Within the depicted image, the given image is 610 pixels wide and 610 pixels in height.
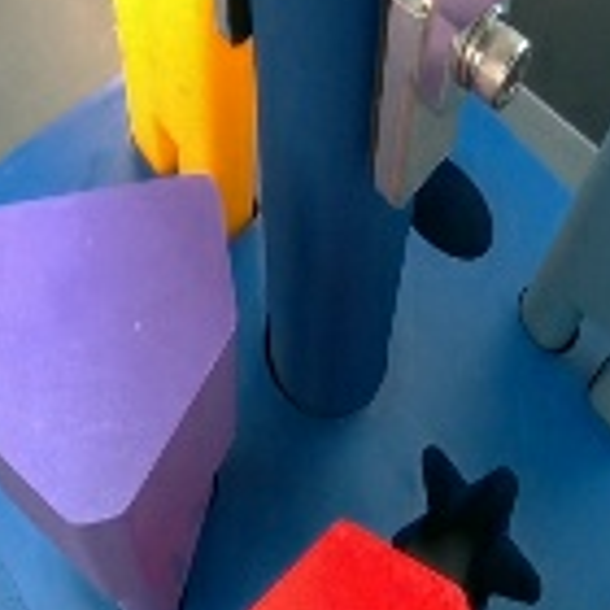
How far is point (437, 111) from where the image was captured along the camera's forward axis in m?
0.126

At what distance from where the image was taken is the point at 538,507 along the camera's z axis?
22.4 cm

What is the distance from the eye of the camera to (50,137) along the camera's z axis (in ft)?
0.854

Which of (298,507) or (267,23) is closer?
(267,23)

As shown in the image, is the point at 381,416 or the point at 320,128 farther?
the point at 381,416

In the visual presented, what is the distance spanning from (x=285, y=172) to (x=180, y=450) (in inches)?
2.22

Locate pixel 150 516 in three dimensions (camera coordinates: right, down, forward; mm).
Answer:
(-28, 28, 126)

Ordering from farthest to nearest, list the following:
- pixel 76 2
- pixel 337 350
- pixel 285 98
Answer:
pixel 76 2 → pixel 337 350 → pixel 285 98

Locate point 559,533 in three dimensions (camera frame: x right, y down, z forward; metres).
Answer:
(0.081, 0.054, 0.222)

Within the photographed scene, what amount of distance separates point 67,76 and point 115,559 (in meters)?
0.256

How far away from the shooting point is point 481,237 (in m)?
0.273

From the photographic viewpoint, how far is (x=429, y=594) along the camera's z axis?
108 mm

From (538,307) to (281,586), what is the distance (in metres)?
0.158

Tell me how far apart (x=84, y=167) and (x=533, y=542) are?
18.6 cm

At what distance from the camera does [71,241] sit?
0.419 ft

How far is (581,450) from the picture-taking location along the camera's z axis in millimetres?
232

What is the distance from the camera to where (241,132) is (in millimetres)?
216

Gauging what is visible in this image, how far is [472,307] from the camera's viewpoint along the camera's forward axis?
249 millimetres

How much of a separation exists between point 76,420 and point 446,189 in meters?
0.201

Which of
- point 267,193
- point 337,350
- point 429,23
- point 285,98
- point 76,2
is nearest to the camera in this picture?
point 429,23

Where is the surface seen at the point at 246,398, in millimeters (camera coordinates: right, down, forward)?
(-20, 23, 229)

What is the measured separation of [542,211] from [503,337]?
4.9 centimetres

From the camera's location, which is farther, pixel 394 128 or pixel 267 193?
pixel 267 193
